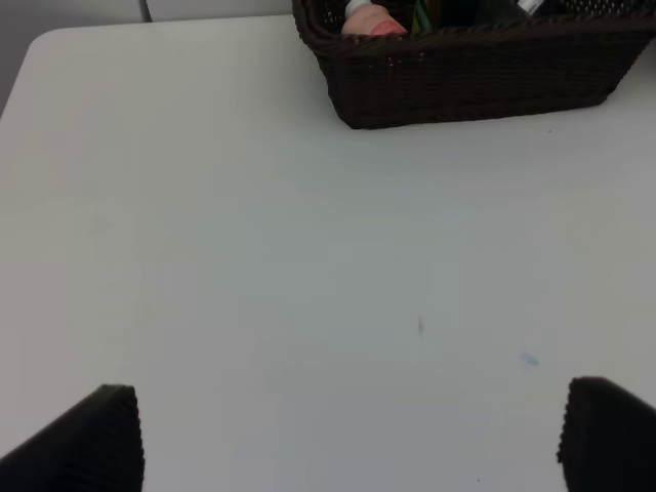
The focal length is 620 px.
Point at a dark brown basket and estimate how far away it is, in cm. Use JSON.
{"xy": [561, 60], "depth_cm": 46.0}
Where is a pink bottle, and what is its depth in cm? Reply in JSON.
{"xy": [367, 17], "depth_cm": 49.4}
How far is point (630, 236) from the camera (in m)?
0.452
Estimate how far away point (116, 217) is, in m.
0.463
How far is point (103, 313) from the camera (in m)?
0.412
